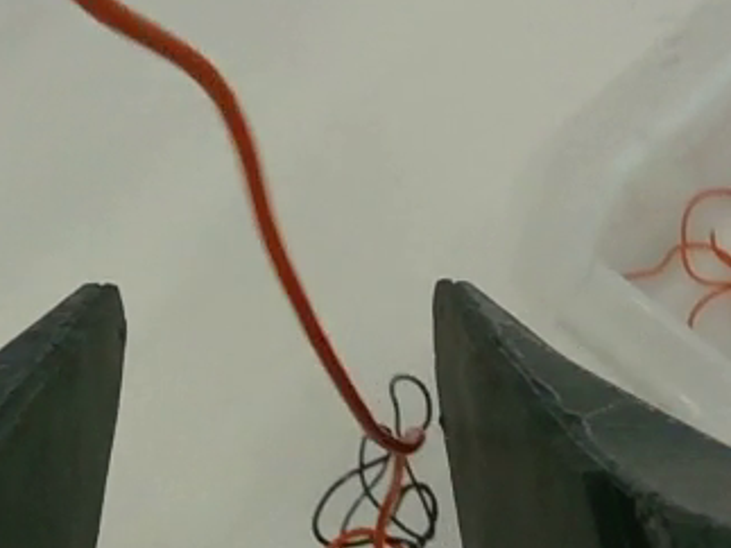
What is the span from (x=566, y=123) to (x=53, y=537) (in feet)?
1.314

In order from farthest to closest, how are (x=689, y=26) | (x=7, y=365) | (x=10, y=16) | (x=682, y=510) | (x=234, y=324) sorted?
(x=10, y=16) → (x=689, y=26) → (x=234, y=324) → (x=7, y=365) → (x=682, y=510)

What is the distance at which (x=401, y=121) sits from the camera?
48.5cm

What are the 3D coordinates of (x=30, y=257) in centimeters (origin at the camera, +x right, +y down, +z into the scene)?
(-16.8, -0.9, 47.8)

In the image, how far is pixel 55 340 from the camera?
4.45 inches

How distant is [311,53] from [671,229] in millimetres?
209

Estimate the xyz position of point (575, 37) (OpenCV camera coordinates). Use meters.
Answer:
(0.105, -0.120, 0.494)

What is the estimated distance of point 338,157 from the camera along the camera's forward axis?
48.0 cm

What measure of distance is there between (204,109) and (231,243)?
0.086 meters

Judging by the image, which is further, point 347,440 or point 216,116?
point 216,116

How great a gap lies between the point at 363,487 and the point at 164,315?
124 millimetres

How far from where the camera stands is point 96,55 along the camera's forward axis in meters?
0.540

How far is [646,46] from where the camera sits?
485 mm

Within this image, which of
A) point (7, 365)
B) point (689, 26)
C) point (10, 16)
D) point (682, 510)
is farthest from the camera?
point (10, 16)

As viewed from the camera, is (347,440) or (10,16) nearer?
(347,440)

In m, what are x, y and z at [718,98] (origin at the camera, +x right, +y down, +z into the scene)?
(0.132, -0.067, 0.376)

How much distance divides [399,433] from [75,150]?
235mm

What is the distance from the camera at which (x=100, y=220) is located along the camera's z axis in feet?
1.583

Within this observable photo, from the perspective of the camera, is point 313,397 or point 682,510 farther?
point 313,397

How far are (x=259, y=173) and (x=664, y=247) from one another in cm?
18.8

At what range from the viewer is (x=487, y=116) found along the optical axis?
1.568 feet

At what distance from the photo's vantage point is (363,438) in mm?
409

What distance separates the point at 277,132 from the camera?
19.44 inches
